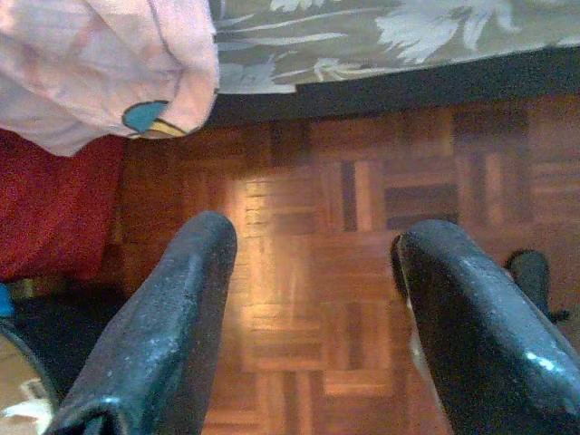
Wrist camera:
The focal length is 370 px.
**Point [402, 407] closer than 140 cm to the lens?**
yes

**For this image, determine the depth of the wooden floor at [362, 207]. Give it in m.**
0.683 m

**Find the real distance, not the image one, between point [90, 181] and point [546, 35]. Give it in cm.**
69.1 cm

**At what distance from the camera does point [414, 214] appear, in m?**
0.677 m

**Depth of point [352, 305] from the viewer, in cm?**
68.5 cm

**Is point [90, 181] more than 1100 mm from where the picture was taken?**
no

